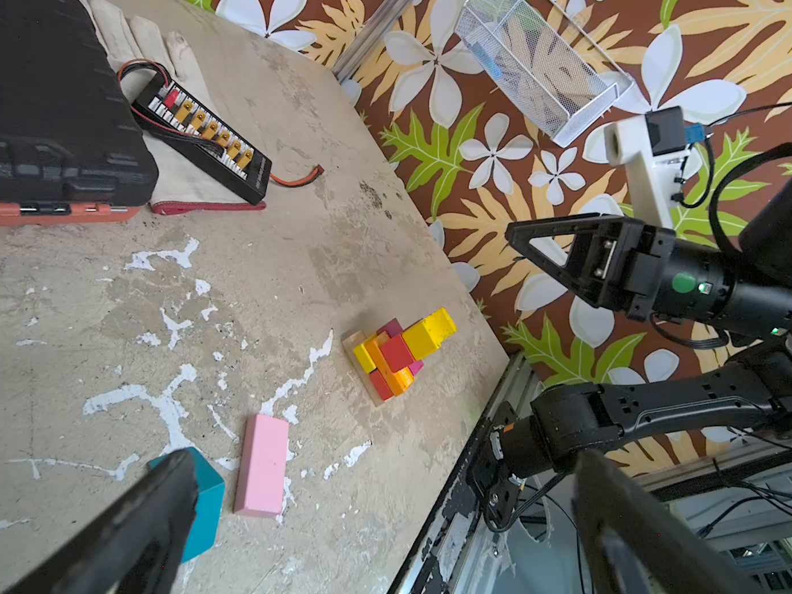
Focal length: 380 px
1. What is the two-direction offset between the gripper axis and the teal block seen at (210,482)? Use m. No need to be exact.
It's 0.10 m to the left and 0.13 m down in the gripper's frame.
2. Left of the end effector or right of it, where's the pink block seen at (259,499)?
Confirmed: left.
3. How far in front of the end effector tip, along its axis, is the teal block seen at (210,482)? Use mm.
91 mm more.
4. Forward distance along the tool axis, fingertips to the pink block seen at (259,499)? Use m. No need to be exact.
Looks like 0.10 m.
